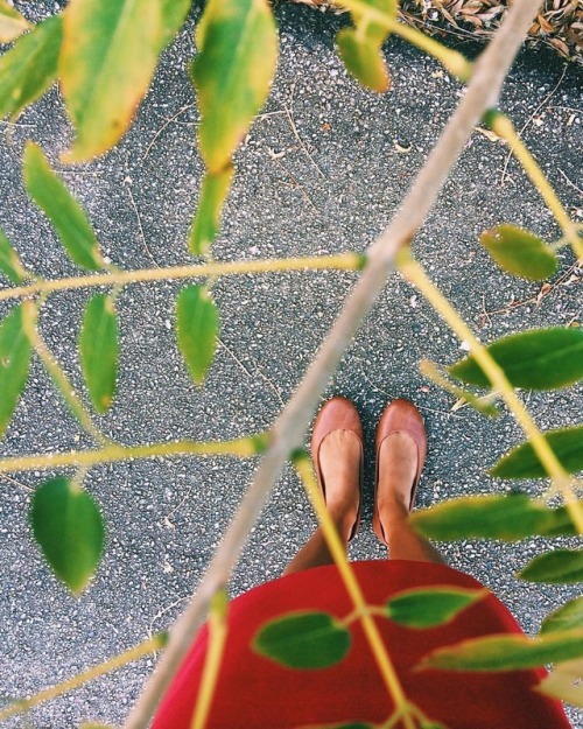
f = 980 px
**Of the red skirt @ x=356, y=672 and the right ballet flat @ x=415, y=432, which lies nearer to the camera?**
The red skirt is nearer the lens.

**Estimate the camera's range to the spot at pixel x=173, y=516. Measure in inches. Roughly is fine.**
56in or so.

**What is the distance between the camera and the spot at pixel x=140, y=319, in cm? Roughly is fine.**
It's roughly 136cm from the lens.

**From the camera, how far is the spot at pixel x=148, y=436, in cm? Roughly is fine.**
Approximately 140cm.

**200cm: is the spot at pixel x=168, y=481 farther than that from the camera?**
No.

